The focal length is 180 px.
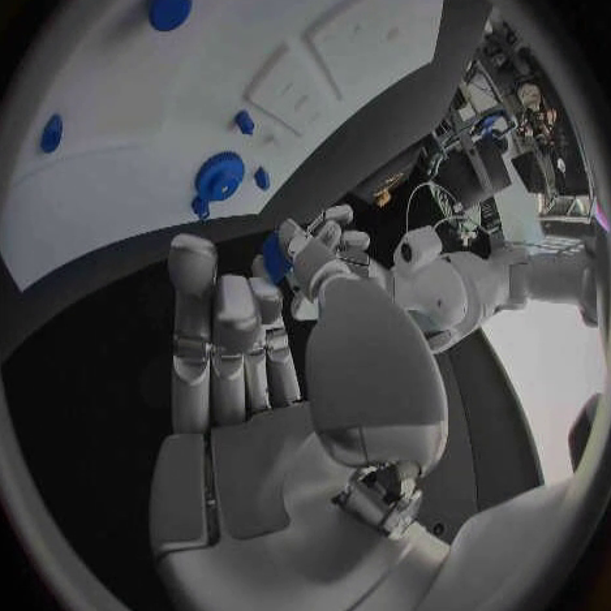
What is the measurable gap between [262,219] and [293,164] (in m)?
0.16

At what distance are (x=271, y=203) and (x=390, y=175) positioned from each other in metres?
1.41

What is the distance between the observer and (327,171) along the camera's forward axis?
1.171 ft

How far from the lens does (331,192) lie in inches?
19.92

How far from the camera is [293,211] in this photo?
473 millimetres

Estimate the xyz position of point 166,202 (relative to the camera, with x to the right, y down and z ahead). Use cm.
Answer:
(-15.2, -9.1, 14.3)

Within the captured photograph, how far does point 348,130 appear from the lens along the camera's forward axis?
0.24 meters

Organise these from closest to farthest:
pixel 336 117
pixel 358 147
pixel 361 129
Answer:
pixel 336 117 → pixel 361 129 → pixel 358 147

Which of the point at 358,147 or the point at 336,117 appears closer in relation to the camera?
the point at 336,117

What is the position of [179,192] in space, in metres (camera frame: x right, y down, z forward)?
(-0.138, -0.100, 0.146)

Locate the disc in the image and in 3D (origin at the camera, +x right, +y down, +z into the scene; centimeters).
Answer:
(220, 175), at (-9.1, -11.3, 15.6)

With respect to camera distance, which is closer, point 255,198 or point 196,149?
point 196,149

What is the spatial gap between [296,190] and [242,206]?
14.3cm

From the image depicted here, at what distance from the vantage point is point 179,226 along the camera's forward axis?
0.20 meters

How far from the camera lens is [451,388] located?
1311 mm

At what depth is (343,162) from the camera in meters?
0.35

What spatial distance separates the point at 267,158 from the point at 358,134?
7.81 inches

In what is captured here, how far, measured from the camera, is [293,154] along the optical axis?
0.23 meters
